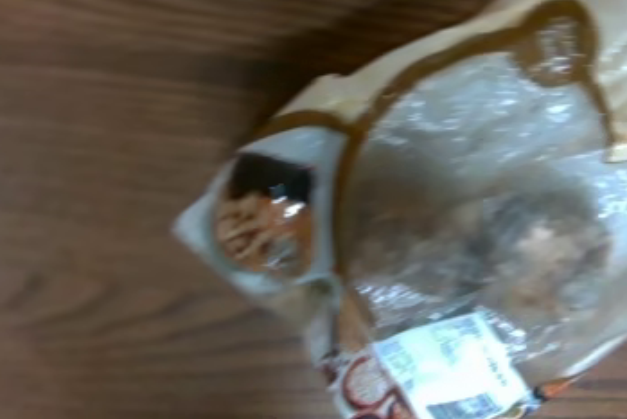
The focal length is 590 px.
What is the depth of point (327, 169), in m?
0.169
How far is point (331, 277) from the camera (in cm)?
18.1
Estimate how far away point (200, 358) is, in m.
0.245
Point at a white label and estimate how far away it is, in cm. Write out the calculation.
Position in the image: (446, 362)
Edges: (407, 397), (499, 342)
Span in pixels = √((499 − 407)² + (397 − 342)²) = 107 px
Real span ≈ 3.3 cm
Depth = focal length × real span ÷ span in pixels = 590 × 3.3 ÷ 107 = 18.2 cm
